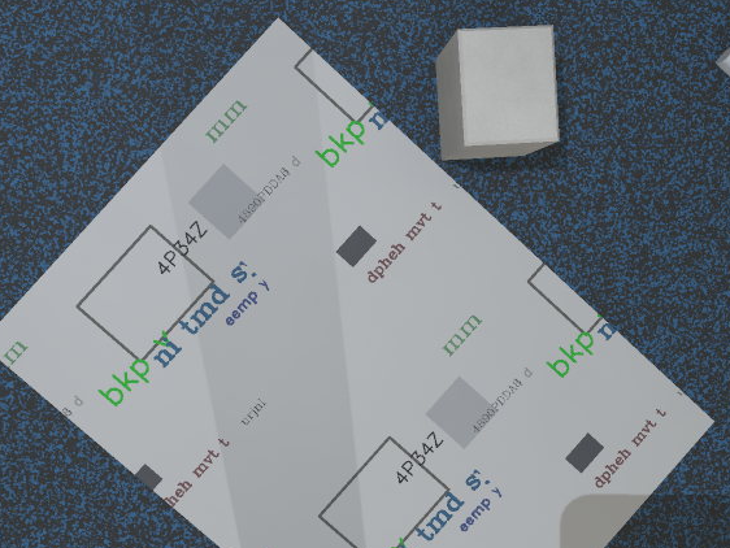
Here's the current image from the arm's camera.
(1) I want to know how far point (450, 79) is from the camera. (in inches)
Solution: I'd estimate 14.4 in.
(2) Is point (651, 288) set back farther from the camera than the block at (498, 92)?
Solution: Yep
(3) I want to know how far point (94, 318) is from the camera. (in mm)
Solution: I'd say 390 mm.
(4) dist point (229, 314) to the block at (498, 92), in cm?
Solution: Around 16.3 cm, point to point.
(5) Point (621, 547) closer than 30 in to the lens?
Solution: Yep
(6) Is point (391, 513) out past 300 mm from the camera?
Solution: Yep
